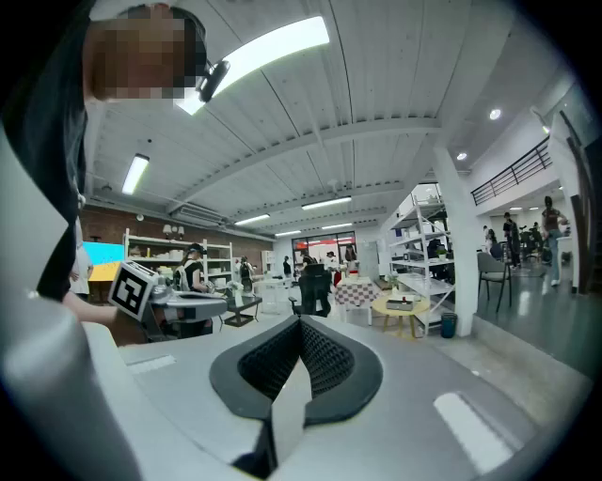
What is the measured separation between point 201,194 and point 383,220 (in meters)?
5.770

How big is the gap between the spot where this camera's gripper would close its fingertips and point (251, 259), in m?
5.182

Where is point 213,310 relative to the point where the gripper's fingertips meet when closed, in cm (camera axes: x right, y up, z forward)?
(-14.5, -5.9, 10.3)

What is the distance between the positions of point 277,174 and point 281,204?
4.644 feet

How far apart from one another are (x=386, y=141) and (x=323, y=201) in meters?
1.808

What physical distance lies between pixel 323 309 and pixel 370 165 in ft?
8.935

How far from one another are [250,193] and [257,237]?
1961mm

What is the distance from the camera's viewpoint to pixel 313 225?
4903 mm

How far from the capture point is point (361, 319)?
8.204 ft

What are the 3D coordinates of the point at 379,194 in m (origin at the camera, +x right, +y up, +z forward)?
(2.256, 1.465, 3.681)

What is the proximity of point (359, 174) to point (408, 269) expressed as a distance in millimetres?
5605

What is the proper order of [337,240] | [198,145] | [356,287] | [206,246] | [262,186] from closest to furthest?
[198,145] → [356,287] → [262,186] → [206,246] → [337,240]

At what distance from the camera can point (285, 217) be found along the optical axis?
476.4cm

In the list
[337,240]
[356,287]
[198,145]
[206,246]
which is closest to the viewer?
[198,145]

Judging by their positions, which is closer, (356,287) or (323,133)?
(323,133)

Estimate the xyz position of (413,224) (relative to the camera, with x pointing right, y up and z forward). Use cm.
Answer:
(271.2, 52.3, 290.9)

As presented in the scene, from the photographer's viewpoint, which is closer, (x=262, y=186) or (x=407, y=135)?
(x=407, y=135)

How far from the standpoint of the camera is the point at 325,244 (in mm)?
4707

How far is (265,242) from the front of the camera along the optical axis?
16.461ft

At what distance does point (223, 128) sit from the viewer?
4.511 feet

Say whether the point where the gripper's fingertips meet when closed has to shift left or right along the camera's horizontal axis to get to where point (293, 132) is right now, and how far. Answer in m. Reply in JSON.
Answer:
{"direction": "left", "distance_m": 0.106}

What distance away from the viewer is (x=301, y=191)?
3365 millimetres

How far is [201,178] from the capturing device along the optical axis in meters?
2.279

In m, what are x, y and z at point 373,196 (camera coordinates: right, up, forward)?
(2.139, 1.442, 3.814)

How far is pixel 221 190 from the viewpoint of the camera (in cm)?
284.5

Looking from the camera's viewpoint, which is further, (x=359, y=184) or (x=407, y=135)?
(x=359, y=184)

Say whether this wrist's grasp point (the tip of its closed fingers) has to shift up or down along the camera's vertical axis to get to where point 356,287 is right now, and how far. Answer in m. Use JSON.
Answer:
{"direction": "down", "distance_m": 0.674}
